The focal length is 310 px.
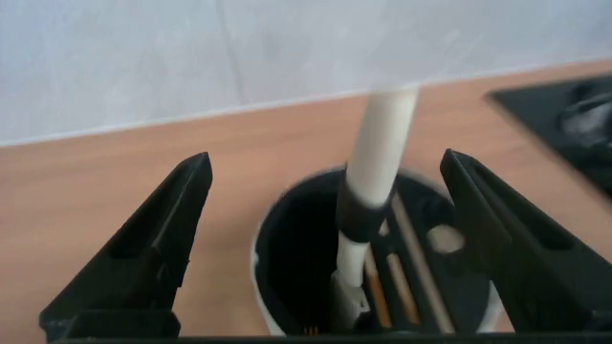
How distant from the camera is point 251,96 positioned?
0.674 metres

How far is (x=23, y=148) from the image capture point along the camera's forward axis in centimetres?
60.0

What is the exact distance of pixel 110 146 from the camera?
591mm

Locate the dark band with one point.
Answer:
[361, 206]

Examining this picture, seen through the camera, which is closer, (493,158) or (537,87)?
(493,158)

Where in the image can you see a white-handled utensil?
[380,134]

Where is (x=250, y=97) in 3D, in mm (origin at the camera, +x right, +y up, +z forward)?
(-116, 165, 675)

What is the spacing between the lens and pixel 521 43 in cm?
67.9

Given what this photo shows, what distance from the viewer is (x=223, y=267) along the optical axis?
1.300 ft

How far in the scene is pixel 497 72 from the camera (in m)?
0.725

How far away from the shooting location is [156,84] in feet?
2.042

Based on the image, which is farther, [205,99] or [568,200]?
[205,99]

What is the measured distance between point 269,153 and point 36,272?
0.366 metres

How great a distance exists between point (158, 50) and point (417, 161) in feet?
1.670

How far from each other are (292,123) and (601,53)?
2.506 feet

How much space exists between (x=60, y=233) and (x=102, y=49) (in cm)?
33.2

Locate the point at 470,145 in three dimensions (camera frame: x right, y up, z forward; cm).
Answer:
(29.8, 5.1, 55.3)

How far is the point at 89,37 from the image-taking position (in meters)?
0.544
